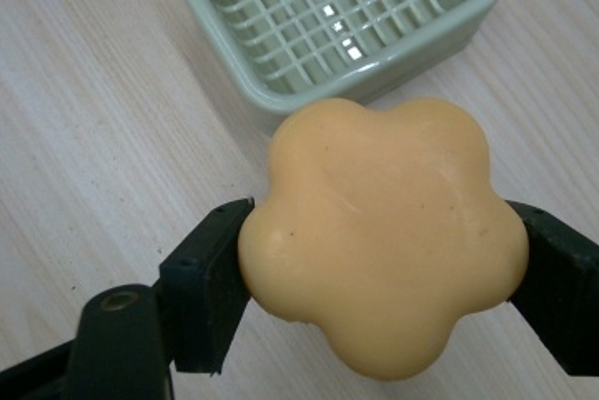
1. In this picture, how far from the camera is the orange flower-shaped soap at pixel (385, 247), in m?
0.069m
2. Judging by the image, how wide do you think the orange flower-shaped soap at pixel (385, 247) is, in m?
0.057m
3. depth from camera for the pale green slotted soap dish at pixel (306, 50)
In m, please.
0.164m
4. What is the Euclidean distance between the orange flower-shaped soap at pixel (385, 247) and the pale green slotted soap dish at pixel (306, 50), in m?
0.124m
